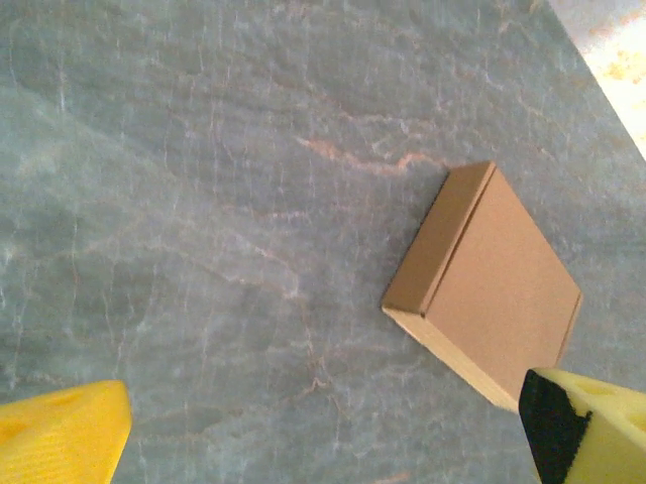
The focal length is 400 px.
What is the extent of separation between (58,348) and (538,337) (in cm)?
36.9

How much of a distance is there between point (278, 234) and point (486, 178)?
173 mm

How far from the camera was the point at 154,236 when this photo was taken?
0.216 meters

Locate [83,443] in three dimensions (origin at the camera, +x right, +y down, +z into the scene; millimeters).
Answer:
(-46, 40, 78)

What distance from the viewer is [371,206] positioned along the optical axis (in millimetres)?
301

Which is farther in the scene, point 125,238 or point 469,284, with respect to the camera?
point 469,284

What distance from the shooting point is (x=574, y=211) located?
19.07 inches

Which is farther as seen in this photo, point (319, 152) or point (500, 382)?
point (500, 382)

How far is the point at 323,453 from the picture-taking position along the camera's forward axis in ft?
0.927

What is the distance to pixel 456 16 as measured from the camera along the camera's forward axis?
0.351m

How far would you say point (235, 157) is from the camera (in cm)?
24.0

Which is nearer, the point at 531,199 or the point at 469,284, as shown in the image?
the point at 469,284

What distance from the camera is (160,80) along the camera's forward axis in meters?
0.215

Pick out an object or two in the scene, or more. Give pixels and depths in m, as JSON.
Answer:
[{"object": "box", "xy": [490, 287], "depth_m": 0.316}]

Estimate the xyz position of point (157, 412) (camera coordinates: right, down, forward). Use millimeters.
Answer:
(-89, 95, 219)

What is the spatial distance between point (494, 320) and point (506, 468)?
0.207 metres

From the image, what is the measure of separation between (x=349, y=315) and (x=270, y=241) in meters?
0.085

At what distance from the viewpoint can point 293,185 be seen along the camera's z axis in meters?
0.263
